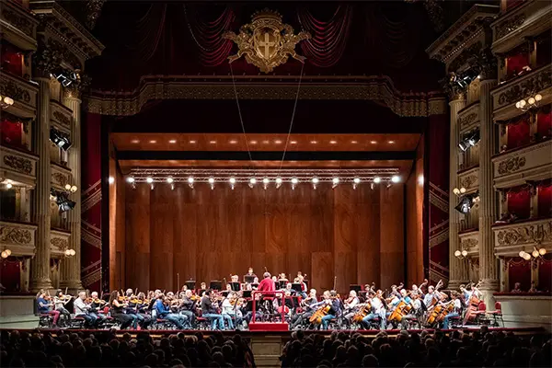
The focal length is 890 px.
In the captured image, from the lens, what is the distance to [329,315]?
76.4 feet

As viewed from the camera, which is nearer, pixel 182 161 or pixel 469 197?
pixel 469 197

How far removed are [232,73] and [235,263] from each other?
7.93 metres

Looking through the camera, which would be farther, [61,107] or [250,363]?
[61,107]

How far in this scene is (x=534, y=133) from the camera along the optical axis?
24.1 meters

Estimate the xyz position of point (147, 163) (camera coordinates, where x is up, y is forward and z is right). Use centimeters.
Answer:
(79, 3381, -489)

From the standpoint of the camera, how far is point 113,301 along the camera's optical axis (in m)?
23.0

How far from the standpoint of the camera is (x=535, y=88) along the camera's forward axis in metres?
23.5

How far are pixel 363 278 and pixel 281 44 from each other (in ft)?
32.4

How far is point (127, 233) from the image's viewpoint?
113 ft

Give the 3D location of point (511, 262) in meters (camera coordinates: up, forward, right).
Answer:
(-2.22, 25.11, 6.65)

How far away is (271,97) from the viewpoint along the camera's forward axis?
3073cm

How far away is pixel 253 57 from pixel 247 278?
786 cm

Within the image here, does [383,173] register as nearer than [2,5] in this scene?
No

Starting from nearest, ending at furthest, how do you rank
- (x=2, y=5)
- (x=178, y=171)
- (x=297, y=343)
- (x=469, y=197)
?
(x=297, y=343), (x=2, y=5), (x=469, y=197), (x=178, y=171)

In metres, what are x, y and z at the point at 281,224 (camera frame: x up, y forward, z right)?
(-1.58, 34.97, 0.20)

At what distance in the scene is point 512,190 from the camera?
25188 mm

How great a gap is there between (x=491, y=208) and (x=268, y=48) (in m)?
9.76

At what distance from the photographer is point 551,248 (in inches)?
888

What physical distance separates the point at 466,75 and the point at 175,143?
37.7 feet

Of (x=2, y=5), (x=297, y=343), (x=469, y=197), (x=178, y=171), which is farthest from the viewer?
(x=178, y=171)

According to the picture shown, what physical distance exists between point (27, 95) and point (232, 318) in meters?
8.46

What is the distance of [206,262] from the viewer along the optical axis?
34.7 m
